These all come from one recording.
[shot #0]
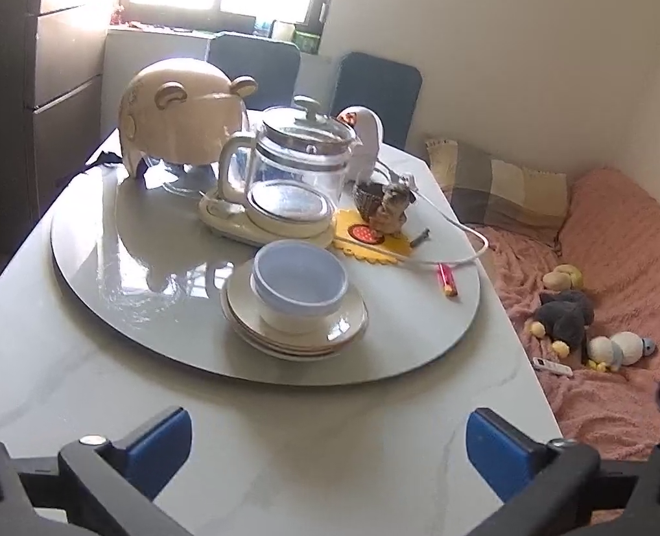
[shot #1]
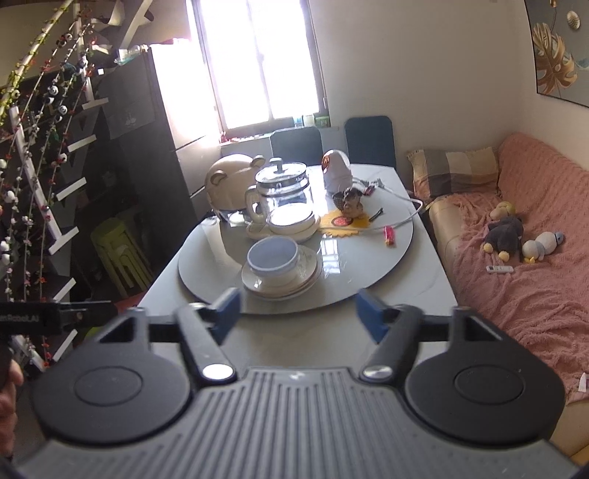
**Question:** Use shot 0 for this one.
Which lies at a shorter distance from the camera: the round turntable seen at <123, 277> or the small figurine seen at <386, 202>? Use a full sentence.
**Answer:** For the round turntable seen at <123, 277> versus the small figurine seen at <386, 202>, closer to the camera is the round turntable.

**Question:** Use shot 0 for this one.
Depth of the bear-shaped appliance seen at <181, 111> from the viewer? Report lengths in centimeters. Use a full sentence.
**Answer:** The bear-shaped appliance seen at <181, 111> sits 80.3 cm from the camera.

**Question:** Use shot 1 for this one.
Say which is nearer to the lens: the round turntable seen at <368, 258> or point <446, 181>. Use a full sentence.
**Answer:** Of the round turntable seen at <368, 258> and point <446, 181>, the one in front from the camera's view is the round turntable seen at <368, 258>.

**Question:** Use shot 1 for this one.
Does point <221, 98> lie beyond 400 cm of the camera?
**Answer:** No

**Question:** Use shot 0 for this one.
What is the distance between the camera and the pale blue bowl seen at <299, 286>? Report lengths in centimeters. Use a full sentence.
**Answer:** The distance from the camera to the pale blue bowl seen at <299, 286> is 62.6 cm.

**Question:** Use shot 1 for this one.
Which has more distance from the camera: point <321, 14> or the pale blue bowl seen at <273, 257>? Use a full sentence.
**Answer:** Of the pair the pale blue bowl seen at <273, 257> and point <321, 14>, the one farther out is point <321, 14>.

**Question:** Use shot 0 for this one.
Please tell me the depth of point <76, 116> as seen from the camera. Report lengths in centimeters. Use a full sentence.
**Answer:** From the look of it, point <76, 116> is 172.3 cm from the camera.

